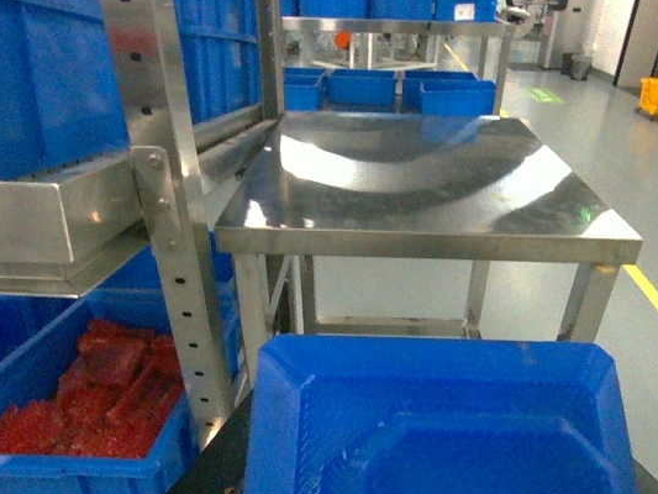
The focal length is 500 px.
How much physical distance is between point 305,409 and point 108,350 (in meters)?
1.078

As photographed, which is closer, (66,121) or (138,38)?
(138,38)

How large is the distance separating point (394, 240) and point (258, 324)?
0.781 feet

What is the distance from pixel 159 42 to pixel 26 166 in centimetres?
18.1

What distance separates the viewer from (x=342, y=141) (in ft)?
3.263

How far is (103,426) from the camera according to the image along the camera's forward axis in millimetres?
847

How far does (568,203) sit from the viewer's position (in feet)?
2.366

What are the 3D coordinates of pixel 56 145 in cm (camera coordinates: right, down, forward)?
(-28.9, -10.8, 55.7)

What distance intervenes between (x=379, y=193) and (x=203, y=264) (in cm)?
29.5

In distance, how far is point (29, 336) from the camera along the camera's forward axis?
45.95 inches

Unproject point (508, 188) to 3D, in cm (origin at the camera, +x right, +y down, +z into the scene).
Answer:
(28.3, -9.3, 77.6)

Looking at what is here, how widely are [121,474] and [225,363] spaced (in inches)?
7.40

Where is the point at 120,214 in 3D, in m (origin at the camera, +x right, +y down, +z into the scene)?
(-0.204, -0.032, 0.508)

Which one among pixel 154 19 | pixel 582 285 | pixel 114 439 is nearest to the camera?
pixel 154 19

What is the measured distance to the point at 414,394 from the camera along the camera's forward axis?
0.065 meters

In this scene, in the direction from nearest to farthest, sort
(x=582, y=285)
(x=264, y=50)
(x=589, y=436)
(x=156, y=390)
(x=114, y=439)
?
(x=589, y=436) → (x=582, y=285) → (x=114, y=439) → (x=156, y=390) → (x=264, y=50)

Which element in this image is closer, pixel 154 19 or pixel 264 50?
pixel 154 19

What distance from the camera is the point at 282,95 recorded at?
1154 mm

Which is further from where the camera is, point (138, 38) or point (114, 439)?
point (114, 439)

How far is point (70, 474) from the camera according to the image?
655 millimetres

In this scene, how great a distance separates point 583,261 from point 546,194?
0.156 meters

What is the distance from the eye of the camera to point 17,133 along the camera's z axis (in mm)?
500

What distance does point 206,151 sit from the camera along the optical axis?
0.745 metres
